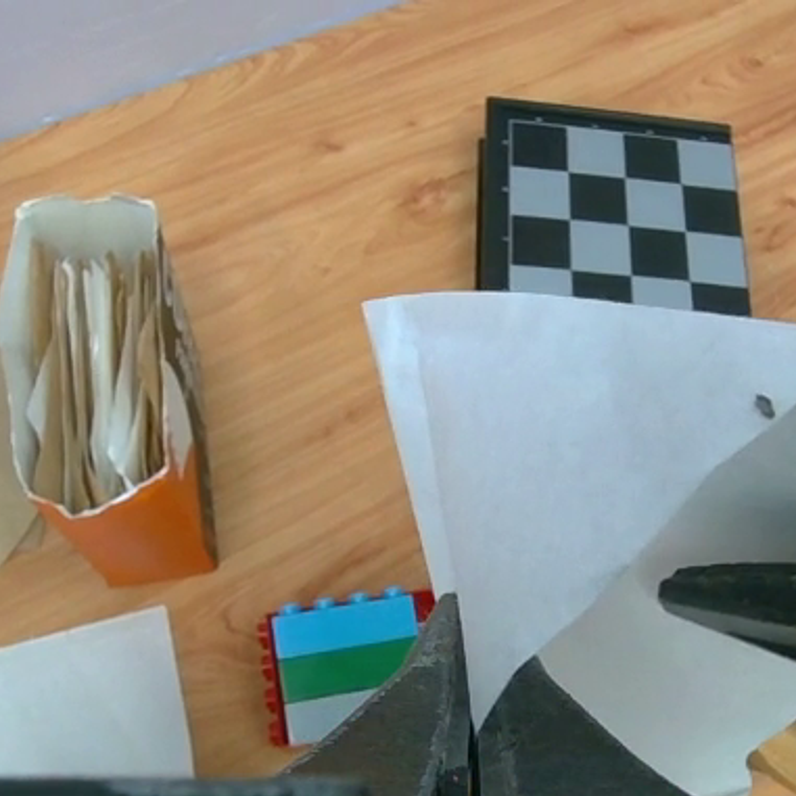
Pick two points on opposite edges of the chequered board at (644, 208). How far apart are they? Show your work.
Actual size ≈ 15.9 cm
Endpoints: (483, 192), (740, 219)
Size in the image = √((740 - 483)² + (219 - 192)²) = 258 px
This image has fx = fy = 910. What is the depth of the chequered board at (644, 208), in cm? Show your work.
Distance from the camera = focal length · actual size / size in the image = 910 · 15.9 / 258 = 56.1 cm
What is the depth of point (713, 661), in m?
0.148
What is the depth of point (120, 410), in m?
0.362
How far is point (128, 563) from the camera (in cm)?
42.5
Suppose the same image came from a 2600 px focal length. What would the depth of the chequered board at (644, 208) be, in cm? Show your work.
Distance from the camera = focal length · actual size / size in the image = 2600 · 15.9 / 258 = 160.2 cm
